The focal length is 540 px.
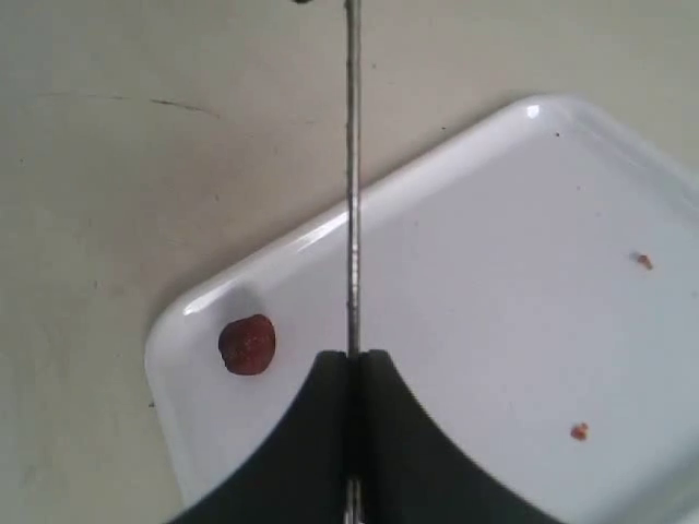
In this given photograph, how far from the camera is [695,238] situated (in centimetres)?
23.2

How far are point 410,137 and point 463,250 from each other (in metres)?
0.081

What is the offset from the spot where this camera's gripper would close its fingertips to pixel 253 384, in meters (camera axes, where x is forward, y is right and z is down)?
(0.127, -0.044, 0.032)

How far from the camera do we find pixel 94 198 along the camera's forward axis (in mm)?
337

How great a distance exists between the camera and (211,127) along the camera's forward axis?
34.7cm

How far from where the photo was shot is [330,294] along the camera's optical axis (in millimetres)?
261

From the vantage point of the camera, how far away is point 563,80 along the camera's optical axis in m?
0.299

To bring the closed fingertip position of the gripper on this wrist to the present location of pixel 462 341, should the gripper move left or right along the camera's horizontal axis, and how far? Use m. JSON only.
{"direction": "right", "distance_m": 0.048}

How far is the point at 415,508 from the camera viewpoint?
6.3cm

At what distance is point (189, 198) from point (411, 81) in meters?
0.150

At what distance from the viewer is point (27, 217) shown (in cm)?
34.3

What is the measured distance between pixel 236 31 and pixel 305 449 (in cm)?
37.4

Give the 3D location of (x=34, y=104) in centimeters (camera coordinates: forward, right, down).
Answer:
(40.6, -23.4, -10.2)

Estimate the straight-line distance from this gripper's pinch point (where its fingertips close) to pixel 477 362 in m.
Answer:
0.121

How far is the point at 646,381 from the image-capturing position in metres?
0.208

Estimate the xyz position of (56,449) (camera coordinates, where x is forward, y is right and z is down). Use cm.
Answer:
(25.4, -13.6, 9.8)

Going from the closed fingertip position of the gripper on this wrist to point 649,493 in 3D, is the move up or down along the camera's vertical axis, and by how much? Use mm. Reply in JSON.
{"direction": "down", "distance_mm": 55}

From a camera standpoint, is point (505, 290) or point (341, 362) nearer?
point (341, 362)

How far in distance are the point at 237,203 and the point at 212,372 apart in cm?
9.8

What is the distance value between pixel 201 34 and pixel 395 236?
24.2 cm

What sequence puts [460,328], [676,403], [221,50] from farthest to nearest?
[221,50] > [460,328] > [676,403]

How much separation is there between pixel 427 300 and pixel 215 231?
0.126m

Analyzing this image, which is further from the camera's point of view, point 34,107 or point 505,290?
point 34,107

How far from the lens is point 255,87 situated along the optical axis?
1.170 feet

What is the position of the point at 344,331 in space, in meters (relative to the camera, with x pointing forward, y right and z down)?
(0.249, -0.001, 0.042)

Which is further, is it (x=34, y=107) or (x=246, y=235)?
(x=34, y=107)

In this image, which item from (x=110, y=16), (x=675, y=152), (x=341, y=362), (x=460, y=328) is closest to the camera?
(x=341, y=362)
